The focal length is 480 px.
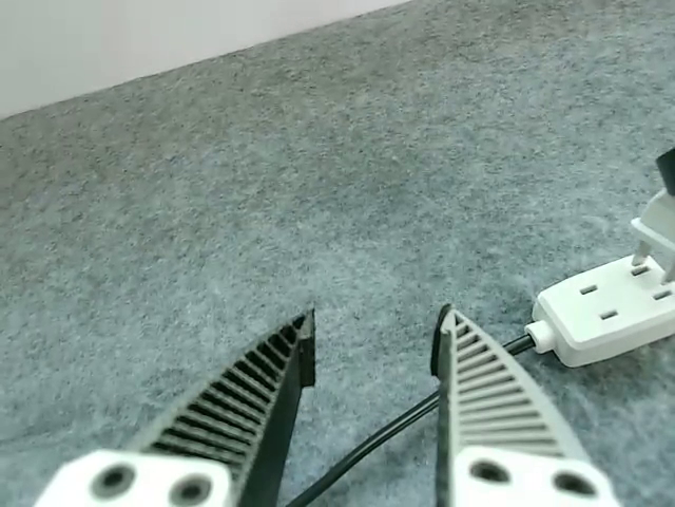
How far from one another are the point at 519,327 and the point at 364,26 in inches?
11.14

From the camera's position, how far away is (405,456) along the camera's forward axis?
0.179m

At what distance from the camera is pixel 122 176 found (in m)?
0.321

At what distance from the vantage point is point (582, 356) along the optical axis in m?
0.177

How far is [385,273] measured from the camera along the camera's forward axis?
231 millimetres

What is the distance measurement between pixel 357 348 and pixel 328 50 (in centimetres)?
25.6

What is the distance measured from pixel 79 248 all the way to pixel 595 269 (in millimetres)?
273

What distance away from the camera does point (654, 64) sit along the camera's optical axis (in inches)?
11.22

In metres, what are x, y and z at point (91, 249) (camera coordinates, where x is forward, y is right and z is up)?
(0.282, -0.145, 0.002)

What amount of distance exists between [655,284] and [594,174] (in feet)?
0.269

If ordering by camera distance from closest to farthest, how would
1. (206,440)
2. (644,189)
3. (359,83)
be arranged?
(206,440) < (644,189) < (359,83)

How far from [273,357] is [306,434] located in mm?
92

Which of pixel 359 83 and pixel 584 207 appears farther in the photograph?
pixel 359 83

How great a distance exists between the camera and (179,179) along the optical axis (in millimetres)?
307

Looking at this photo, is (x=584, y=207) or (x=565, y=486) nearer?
(x=565, y=486)

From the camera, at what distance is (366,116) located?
309 millimetres

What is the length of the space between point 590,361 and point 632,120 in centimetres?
15.2

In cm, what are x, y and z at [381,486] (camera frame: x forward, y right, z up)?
(17.4, 1.6, -8.5)

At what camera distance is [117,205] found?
30.3 centimetres

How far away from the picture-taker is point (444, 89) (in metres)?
0.311

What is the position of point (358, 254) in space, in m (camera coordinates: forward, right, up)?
(0.241, 0.011, -0.001)

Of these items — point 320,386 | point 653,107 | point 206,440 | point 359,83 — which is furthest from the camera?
point 359,83
